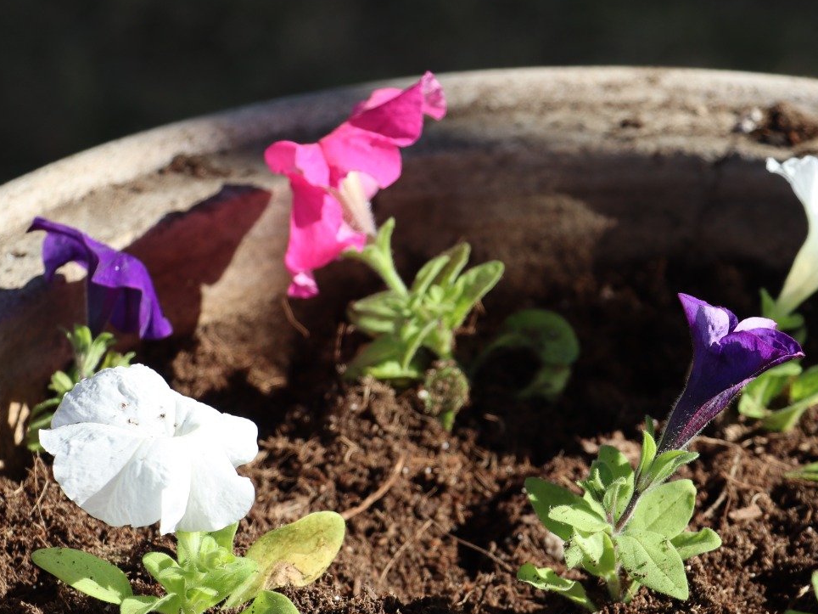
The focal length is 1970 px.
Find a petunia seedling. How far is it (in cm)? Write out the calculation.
Position in the image: (355, 236)
Edges: (331, 132), (464, 404)
Apparent span = sqrt((464 - 331)^2 + (404 - 132)^2) = 303 px
Actual span: about 11.3 cm
Distance from the camera = focal length * actual span / apparent span = 1970 * 11.3 / 303 = 73.5 cm
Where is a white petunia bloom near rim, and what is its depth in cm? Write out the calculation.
Position in the image: (150, 453)
Edges: (53, 420), (251, 488)
Apparent span = sqrt((251 - 53)^2 + (488 - 420)^2) = 209 px
Actual span: about 6.3 cm
Distance from the camera = focal length * actual span / apparent span = 1970 * 6.3 / 209 = 59.4 cm
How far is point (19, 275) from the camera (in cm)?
70.9
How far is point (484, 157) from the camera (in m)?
0.777
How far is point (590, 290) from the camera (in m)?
0.801
